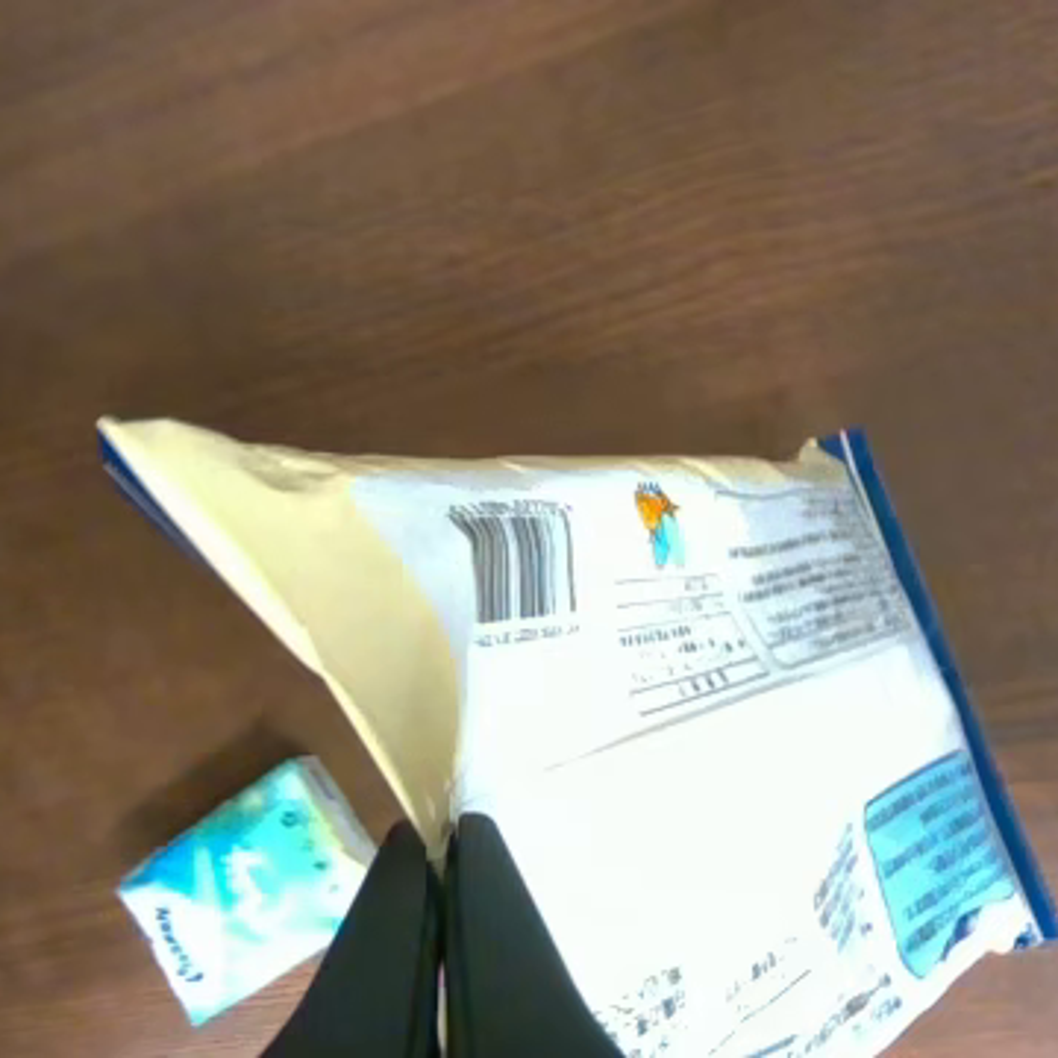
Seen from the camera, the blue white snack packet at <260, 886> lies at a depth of 29.1 centimetres.
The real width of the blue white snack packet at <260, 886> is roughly 5.1 centimetres.
